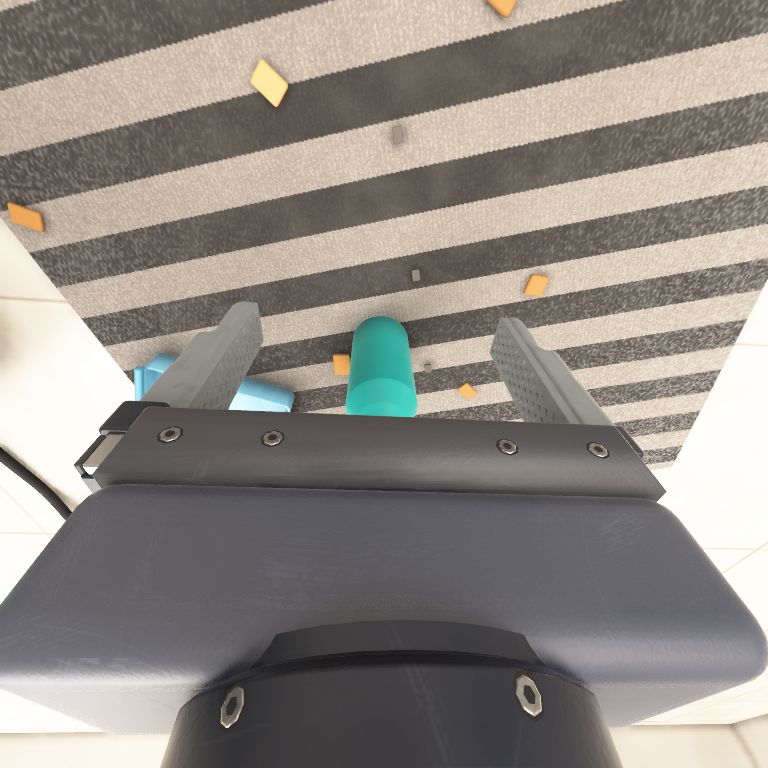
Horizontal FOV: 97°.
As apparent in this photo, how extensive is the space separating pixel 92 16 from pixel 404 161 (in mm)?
242

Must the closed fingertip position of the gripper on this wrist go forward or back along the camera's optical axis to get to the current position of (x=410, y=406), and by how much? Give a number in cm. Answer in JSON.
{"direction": "forward", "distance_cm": 13.3}

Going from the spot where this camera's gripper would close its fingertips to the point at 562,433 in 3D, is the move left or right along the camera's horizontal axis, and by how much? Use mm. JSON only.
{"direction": "right", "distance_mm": 43}

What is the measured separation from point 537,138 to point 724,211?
20.6cm

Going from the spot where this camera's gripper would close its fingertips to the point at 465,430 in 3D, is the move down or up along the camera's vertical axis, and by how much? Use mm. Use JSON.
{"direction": "down", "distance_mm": 37}

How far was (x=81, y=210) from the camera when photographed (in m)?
0.316

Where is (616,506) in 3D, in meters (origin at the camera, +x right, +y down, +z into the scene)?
(0.043, 0.023, 0.063)

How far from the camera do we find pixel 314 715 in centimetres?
3.4

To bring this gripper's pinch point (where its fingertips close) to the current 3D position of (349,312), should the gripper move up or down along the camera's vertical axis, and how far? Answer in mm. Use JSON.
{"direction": "up", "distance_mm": 54}

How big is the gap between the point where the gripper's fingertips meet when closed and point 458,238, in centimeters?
22.5

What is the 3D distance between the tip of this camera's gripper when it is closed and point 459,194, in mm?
225

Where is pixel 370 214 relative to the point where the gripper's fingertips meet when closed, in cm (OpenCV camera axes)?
(-1.1, -13.5, 16.1)

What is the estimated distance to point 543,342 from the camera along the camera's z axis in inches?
16.21

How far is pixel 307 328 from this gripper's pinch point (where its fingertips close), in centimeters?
25.1

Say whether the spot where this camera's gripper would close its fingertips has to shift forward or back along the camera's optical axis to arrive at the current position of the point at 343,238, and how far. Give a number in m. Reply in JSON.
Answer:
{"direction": "forward", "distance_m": 0.173}

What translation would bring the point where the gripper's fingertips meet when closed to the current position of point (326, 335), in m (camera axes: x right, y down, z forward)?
(-0.066, -0.031, 0.238)

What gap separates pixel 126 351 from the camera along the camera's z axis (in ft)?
1.338

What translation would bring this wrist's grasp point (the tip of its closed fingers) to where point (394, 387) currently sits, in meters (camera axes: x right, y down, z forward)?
(0.011, 0.029, 0.127)

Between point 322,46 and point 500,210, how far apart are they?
0.631 feet

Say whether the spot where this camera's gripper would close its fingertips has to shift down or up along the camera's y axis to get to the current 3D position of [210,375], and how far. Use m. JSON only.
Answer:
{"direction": "down", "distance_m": 0.024}
